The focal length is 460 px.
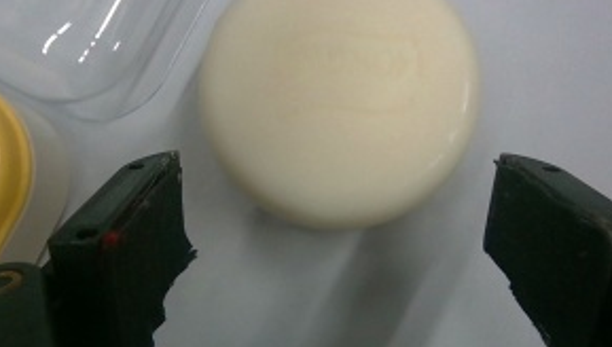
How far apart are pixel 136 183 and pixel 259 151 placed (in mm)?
27

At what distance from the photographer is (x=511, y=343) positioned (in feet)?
0.421

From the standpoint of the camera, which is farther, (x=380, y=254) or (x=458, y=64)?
(x=380, y=254)

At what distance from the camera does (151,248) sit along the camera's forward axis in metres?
0.080

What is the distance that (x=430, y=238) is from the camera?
132 mm

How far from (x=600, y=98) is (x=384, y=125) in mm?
80

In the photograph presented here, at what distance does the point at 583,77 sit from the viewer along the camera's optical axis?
0.137 meters

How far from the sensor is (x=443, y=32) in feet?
0.334

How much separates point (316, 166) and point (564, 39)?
0.094m

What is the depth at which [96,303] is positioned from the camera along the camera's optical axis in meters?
0.066

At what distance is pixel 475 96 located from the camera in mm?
101

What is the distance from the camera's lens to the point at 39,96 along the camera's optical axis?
5.34 inches

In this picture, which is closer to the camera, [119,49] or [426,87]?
[426,87]

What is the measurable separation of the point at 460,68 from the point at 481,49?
0.145ft

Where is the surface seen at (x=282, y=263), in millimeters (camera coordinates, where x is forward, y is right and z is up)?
(131, -7, -26)

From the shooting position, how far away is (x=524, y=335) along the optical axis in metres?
0.129

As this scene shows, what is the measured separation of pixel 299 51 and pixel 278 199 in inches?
1.29

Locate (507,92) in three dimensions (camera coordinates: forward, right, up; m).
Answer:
(0.137, 0.059, 0.024)

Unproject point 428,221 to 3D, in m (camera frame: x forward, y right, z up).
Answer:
(0.132, 0.035, -0.014)

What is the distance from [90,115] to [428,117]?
0.098 meters
